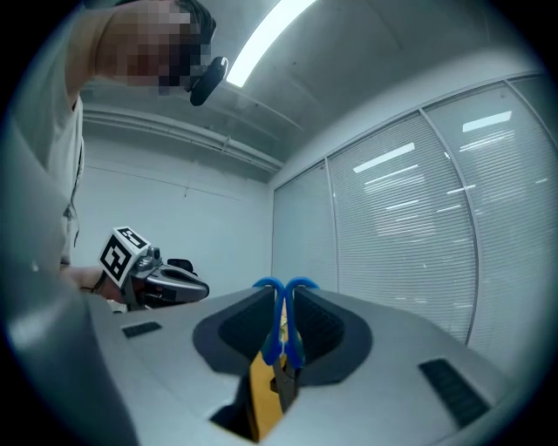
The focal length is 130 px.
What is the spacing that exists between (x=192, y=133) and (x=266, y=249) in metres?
2.022

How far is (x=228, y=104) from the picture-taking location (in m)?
1.610

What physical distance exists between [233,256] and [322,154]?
181.8 centimetres

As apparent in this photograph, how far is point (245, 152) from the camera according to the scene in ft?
5.890

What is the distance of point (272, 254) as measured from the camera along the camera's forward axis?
1979mm

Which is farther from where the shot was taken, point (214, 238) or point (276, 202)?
point (276, 202)

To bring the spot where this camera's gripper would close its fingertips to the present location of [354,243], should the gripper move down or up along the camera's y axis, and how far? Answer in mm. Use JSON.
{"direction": "down", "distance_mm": 129}

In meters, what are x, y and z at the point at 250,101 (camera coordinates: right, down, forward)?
(-0.493, -1.939, 1.645)

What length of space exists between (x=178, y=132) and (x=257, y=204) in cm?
162.6

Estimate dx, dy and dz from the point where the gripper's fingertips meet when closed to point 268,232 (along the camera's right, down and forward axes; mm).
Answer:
(-194, 111, 2003)

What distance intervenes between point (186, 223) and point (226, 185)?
850mm

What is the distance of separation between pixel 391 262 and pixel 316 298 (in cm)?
103.6

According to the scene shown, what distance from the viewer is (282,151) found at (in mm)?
2204

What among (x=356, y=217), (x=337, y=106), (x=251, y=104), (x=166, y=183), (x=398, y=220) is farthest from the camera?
(x=251, y=104)

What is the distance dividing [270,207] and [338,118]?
1635 mm

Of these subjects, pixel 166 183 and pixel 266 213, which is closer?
pixel 166 183

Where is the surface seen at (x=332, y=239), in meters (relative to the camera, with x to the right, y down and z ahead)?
(0.490, 0.172, 1.206)

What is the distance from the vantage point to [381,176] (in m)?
0.892

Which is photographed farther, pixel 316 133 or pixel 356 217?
pixel 316 133

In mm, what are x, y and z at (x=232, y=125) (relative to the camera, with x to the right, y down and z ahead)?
(-905, -1795, 2025)

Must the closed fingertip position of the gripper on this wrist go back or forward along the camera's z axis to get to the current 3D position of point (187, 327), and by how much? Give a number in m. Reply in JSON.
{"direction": "back", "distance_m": 0.060}

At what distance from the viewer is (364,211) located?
0.993 metres

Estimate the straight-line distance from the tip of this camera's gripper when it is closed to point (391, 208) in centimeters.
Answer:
109.7

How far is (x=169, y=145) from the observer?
5.144 ft

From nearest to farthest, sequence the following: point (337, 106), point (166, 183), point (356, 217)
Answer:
1. point (356, 217)
2. point (337, 106)
3. point (166, 183)

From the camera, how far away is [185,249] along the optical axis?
58.51 inches

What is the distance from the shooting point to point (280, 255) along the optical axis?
71.30 inches
